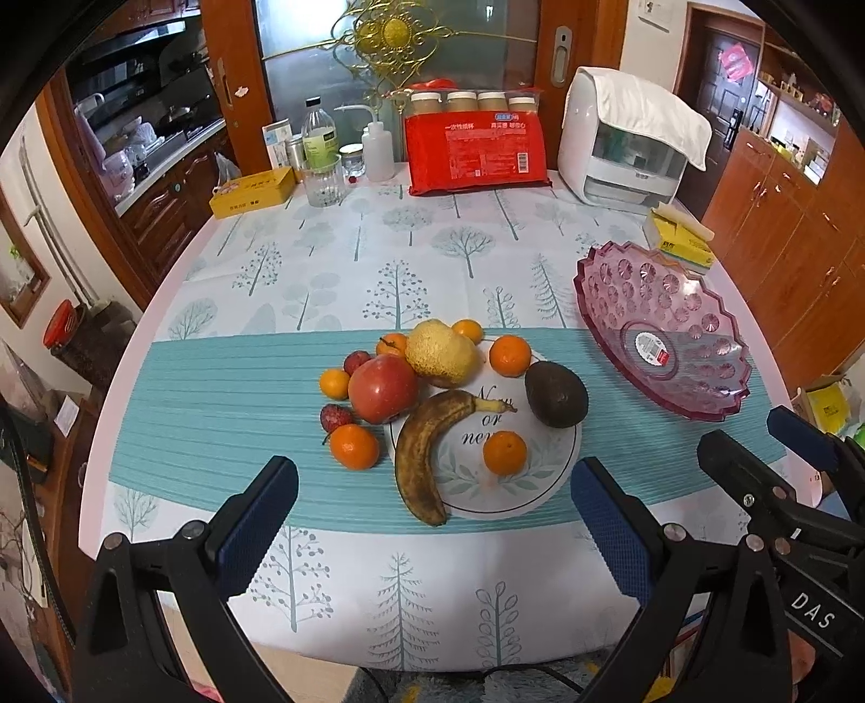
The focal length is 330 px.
Identify the one closer to the camera: the red apple or the white appliance.
a: the white appliance
b: the red apple

b

Check the length of the yellow pear.
a: 0.038 metres
b: 0.071 metres
c: 0.020 metres

b

Compute the depth of the brown banana in camera coordinates.
a: 0.169 metres
b: 0.288 metres

b

Checking: how far is the dark avocado at [556, 395] from the brown banana at [427, 444]?
a: 0.125 metres
b: 0.268 metres

a

